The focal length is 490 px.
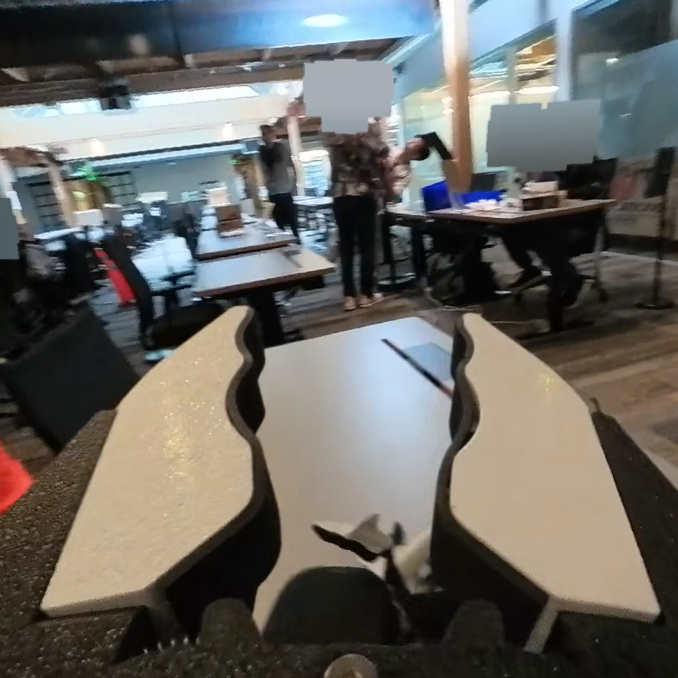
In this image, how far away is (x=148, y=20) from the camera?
4.31 meters

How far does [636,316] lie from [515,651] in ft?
12.51

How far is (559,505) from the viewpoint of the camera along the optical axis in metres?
0.07

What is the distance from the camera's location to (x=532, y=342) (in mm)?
3146

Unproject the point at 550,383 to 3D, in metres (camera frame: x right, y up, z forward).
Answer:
(0.043, -0.009, 0.098)

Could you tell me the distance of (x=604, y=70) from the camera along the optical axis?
472.3 centimetres

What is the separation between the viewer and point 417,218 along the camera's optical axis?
4.19 metres

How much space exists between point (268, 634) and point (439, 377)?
738mm

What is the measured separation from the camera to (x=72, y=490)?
7.6cm

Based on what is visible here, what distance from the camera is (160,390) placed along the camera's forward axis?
0.10m

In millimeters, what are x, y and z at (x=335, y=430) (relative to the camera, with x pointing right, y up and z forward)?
(-3, -182, 961)

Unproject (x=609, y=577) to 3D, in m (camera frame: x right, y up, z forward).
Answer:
(0.036, -0.031, 0.062)

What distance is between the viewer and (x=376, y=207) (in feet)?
13.65

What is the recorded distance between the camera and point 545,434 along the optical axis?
8.4cm
